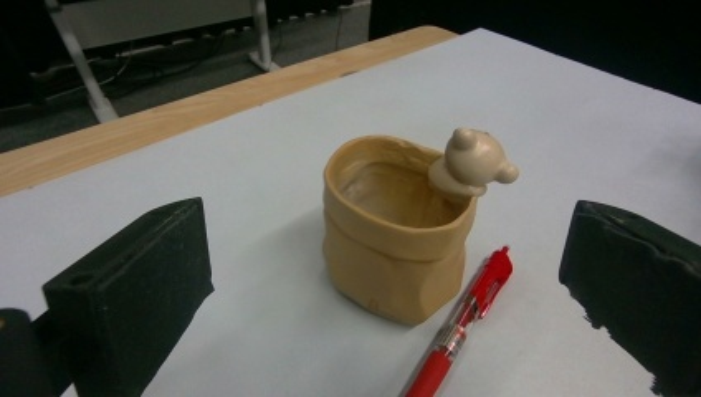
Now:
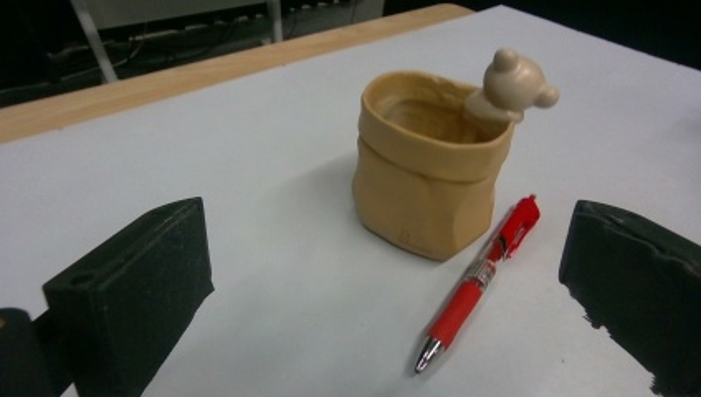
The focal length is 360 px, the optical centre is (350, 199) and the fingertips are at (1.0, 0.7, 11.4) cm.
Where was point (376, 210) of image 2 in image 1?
[344, 279]
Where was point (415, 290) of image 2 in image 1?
[386, 356]
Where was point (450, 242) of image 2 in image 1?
[419, 311]
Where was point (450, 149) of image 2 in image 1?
[410, 233]
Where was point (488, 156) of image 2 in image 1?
[449, 236]
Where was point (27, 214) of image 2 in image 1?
out of view
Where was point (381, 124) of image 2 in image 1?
[341, 204]
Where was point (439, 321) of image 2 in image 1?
[410, 392]
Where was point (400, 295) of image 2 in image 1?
[371, 365]
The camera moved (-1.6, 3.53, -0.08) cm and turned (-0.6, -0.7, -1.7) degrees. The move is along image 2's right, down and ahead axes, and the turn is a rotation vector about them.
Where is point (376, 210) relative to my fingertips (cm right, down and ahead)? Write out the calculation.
Same point in image 1: (344, 279)
Lens distortion: small
Corrected for the turn = (344, 279) rotated by (0.6, 0.7, 1.7) degrees = (346, 275)
Shift in y = 275 - 210 = 65 px
Pixels from centre = 275 - 199 = 76 px
Depth = (focal length · move down - pixels from centre · move ahead) / shift = (360 · 3.53 - 76 · (-0.08)) / 65 = (1270.8 - (-6.08)) / 65 = 1276.88 / 65 = 19.6 cm
Right of the camera = (x - centre x) · depth / focal length = (376 - 350) · 19.6 / 360 = 1.4 cm
Down from the camera = (y - centre y) · depth / focal length = (210 - 199) · 19.6 / 360 = 0.6 cm
Offset = (right, down, depth) - fingertips = (1.4, 0.6, 19.6) - (1.0, 0.7, 11.4) = (0.4, -0.1, 8.2) cm
Between the fingers? no
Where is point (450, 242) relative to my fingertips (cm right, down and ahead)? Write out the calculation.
Same point in image 1: (419, 311)
Lens distortion: small
Corrected for the turn = (419, 311) rotated by (0.6, 0.7, 1.7) degrees = (420, 309)
Shift in y = 309 - 242 = 67 px
Pixels from centre = 309 - 199 = 110 px
Depth = (focal length · move down - pixels from centre · move ahead) / shift = (360 · 3.53 - 110 · (-0.08)) / 67 = (1270.8 - (-8.8)) / 67 = 1279.6 / 67 = 19.1 cm
Right of the camera = (x - centre x) · depth / focal length = (450 - 350) · 19.1 / 360 = 5.3 cm
Down from the camera = (y - centre y) · depth / focal length = (242 - 199) · 19.1 / 360 = 2.3 cm
Offset = (right, down, depth) - fingertips = (5.3, 2.3, 19.1) - (1.0, 0.7, 11.4) = (4.3, 1.6, 7.7) cm
Between the fingers? no
